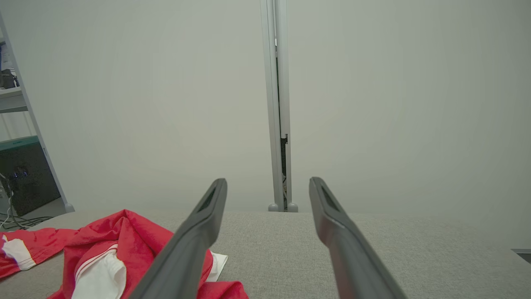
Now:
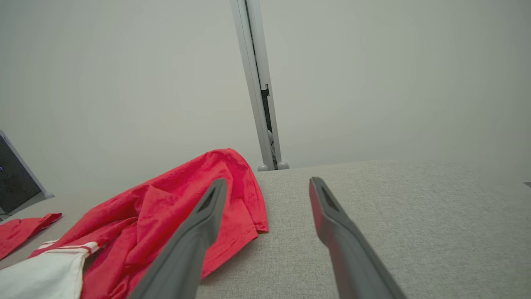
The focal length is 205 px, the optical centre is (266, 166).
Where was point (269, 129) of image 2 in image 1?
[284, 172]
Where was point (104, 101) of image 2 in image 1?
[142, 130]
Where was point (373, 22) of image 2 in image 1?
[382, 93]
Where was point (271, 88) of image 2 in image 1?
[290, 137]
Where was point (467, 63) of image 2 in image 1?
[466, 134]
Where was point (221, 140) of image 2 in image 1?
[238, 176]
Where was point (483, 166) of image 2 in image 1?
[476, 232]
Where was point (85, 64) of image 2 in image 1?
[133, 98]
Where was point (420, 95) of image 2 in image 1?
[423, 157]
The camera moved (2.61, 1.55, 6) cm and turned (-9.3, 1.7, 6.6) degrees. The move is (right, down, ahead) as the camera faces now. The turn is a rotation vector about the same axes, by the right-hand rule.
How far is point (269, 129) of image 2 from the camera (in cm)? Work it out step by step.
Same point in image 1: (284, 172)
Lens distortion: small
Corrected for the turn = (284, 172) rotated by (9.3, -1.7, -6.6) degrees = (277, 137)
Shift in x = 277 − 269 = 8 px, too small to triangulate
Depth by eye ≈ 67.9 cm
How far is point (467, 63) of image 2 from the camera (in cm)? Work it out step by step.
Same point in image 1: (466, 134)
Lens distortion: too large to triangulate
Depth by eye ≈ 53.2 cm
